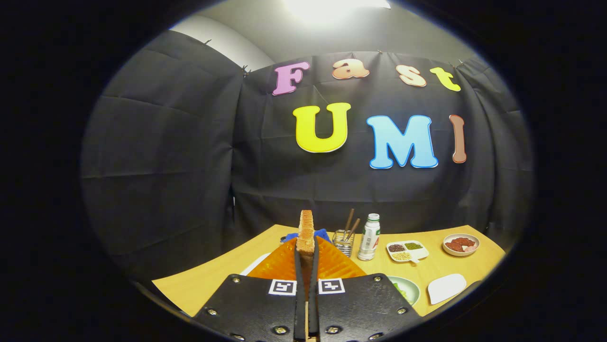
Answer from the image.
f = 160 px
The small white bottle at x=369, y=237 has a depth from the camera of 43 cm.
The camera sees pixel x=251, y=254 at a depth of 49 cm.
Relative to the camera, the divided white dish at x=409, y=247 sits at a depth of 46 cm.
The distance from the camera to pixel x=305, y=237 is 12 cm.
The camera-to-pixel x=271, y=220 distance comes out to 85 cm.
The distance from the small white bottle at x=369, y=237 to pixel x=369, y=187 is 31 cm.
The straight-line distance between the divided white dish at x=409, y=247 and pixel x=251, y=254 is 62 cm.
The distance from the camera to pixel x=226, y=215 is 89 cm.
